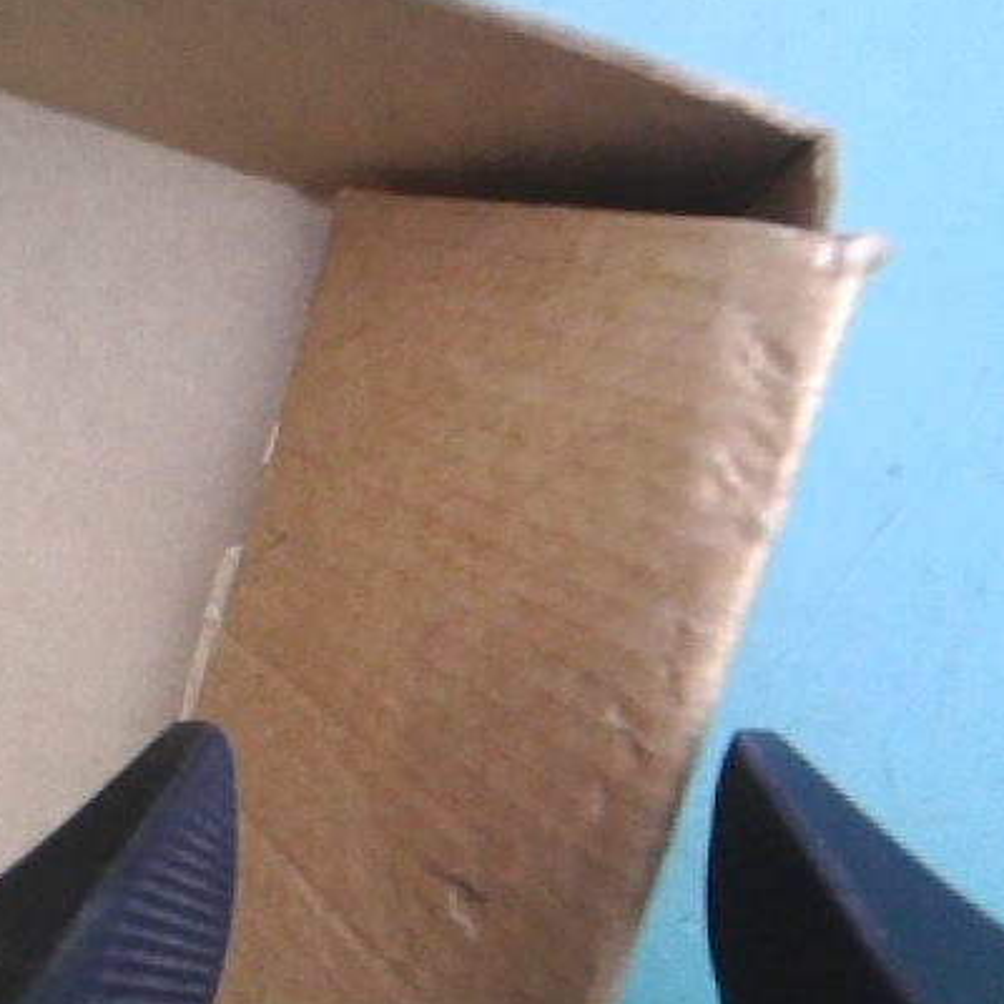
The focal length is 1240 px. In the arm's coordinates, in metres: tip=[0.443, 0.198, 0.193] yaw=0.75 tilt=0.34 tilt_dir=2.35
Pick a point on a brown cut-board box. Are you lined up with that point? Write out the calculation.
Brown cut-board box: at (43, 244)
Where the gripper would land: (474, 771)
Gap right in the image ≈ -0.077 m
Gap up in the image ≈ 0.070 m
Image right, in the arm's axes = (cos(yaw), sin(yaw)) = (cos(0.75), sin(0.75)) = (0.732, 0.682)
Image up, in the arm's axes = (-sin(yaw), cos(yaw)) = (-0.682, 0.732)
Move = gap right · image right + gap up · image up = -0.077 · (0.732, 0.682) + 0.070 · (-0.682, 0.732) = (-0.104, -0.001) m
New position = tip + move = (0.443, 0.198) + (-0.104, -0.001) = (0.339, 0.197) m
Length of the move = √((-0.104)² + (-0.001)²) = 0.104 m
Lined up (within 0.02 m)? 0.104 ≥ 0.02, so no
